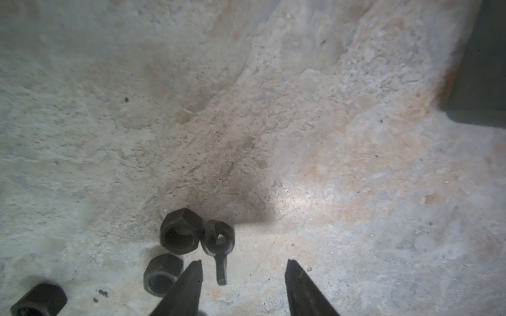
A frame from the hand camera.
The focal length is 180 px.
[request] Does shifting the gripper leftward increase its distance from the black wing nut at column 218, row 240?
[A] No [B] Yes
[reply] [A] No
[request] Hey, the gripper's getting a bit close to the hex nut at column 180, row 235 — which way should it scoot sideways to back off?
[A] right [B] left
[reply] [A] right
